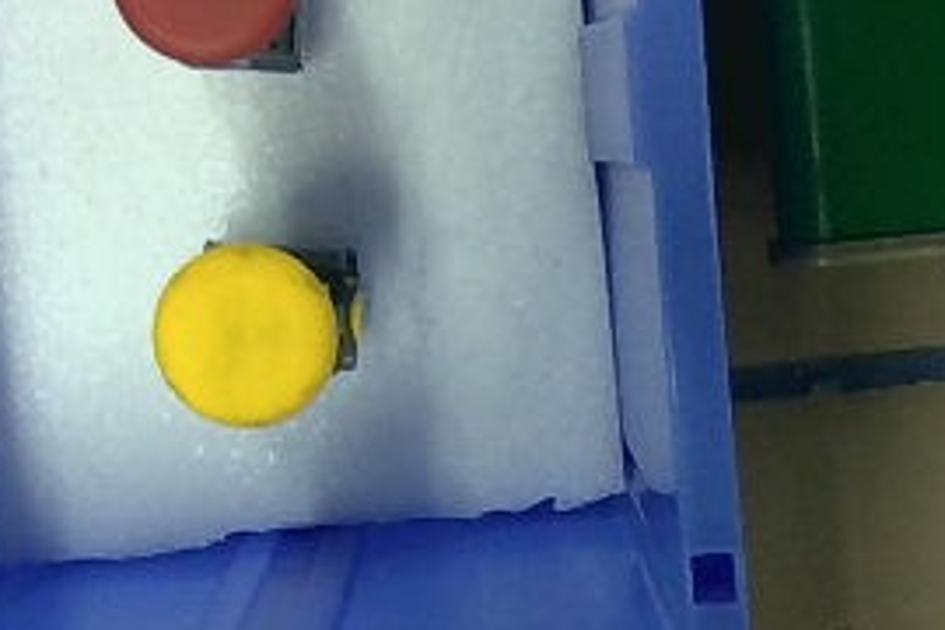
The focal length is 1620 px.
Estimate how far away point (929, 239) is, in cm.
37.4
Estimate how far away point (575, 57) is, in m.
0.408
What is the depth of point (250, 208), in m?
0.411
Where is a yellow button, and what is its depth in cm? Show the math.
Pixel: (246, 313)
Endpoints: (155, 336), (337, 336)
Size in pixels = 337 - 155 = 182 px
Real size ≈ 3.8 cm
Depth = focal length × real size / size in pixels = 1620 × 3.8 / 182 = 33.8 cm
